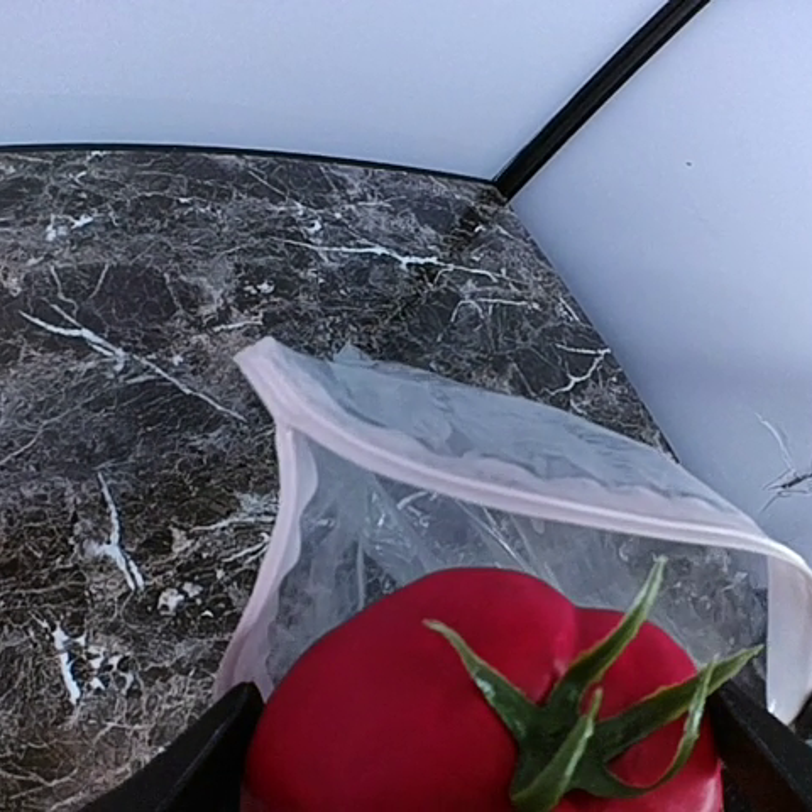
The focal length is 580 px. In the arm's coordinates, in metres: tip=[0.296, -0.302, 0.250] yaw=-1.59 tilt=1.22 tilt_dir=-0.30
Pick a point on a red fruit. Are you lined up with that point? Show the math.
Red fruit: at (379, 719)
Spot straight below the gripper: (483, 715)
Gap right in the picture ≈ -0.028 m
Gap up in the picture ≈ -0.007 m
Picture right, in the arm's axes = (cos(yaw), sin(yaw)) = (cos(-1.59), sin(-1.59)) = (-0.019, -1.000)
Picture up, in the arm's axes = (-sin(yaw), cos(yaw)) = (1.000, -0.019)
Move = gap right × picture right + gap up × picture up = -0.028 × (-0.019, -1.000) + (-0.007) × (1.000, -0.019) = (-0.006, 0.028) m
New position = tip + move = (0.296, -0.302) + (-0.006, 0.028) = (0.290, -0.274) m
Distance to move = √((-0.006)² + 0.028²) = 0.029 m
Lined up (within 0.02 m)? 0.029 ≥ 0.02, so no
